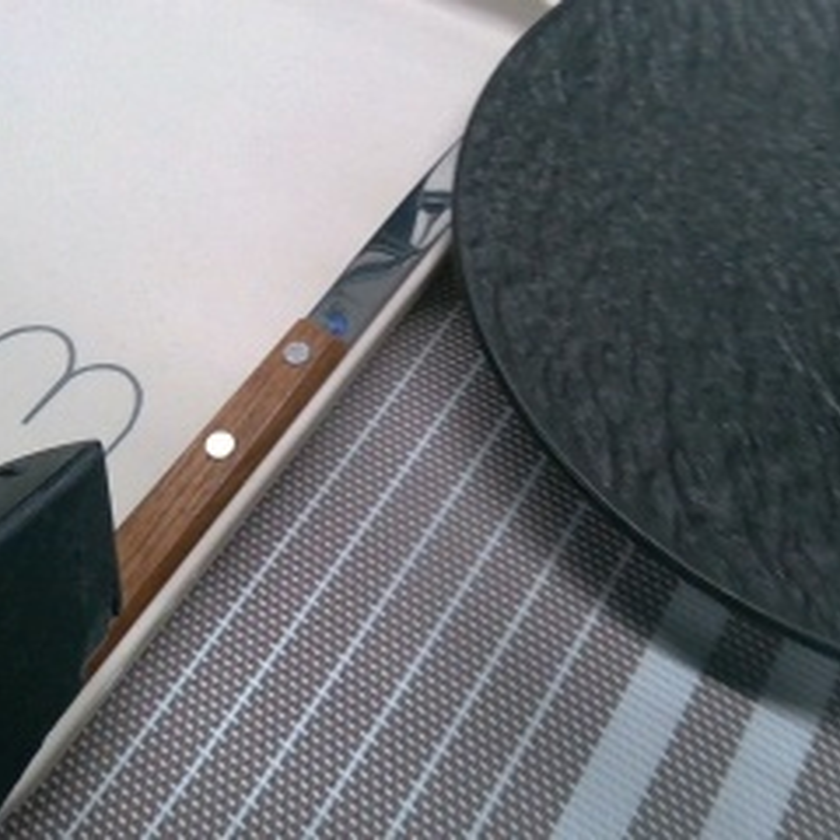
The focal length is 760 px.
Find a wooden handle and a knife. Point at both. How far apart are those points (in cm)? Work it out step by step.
Wooden handle: at (201, 481), depth ≈ 15.9 cm
Knife: at (166, 526), depth ≈ 15.4 cm
Gap across the image ≈ 1.1 cm
Depth gap = 15.9 - 15.4 = 0.5 cm
Straight-line distance = sqrt(gap across the image^2 + depth gap^2) = sqrt(1.1^2 + 0.5^2) = 1.2 cm
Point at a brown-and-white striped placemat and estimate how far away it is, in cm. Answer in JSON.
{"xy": [432, 670], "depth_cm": 15.5}
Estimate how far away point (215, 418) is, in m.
0.167
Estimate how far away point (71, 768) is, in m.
0.148
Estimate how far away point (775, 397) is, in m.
0.163
